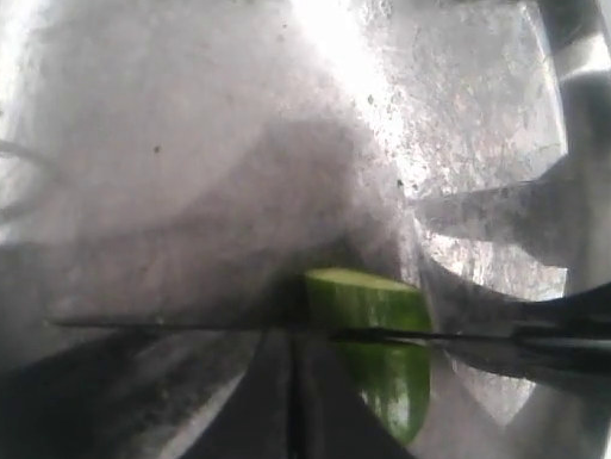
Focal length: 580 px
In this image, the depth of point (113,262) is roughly 109 millimeters.
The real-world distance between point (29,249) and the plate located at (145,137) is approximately 30 millimeters.
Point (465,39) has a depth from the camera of 186 millimeters.
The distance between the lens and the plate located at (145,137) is 114 millimeters.
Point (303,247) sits 139 millimeters from the camera.
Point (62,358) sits 102 millimeters from the camera.
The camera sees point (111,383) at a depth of 107 millimeters.
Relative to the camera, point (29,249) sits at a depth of 99 millimeters.
